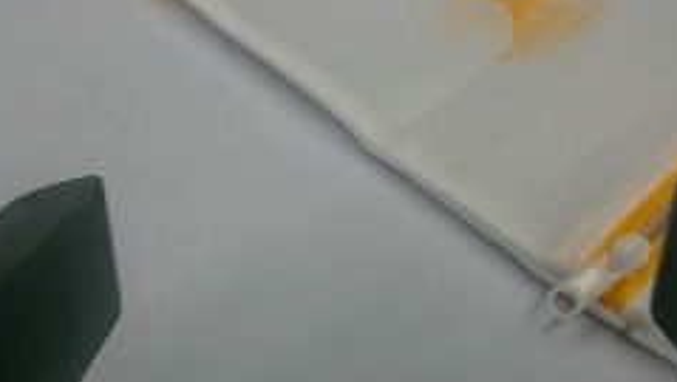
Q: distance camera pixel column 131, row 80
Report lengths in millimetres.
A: approximately 221 mm
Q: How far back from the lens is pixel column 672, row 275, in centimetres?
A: approximately 9.0 cm
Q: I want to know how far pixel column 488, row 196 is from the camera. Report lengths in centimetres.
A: approximately 17.3 cm
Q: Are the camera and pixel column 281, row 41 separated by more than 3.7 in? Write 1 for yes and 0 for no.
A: 1
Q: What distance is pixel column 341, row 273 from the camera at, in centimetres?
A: approximately 16.4 cm
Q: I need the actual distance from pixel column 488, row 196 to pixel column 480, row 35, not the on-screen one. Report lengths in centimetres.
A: approximately 7.6 cm
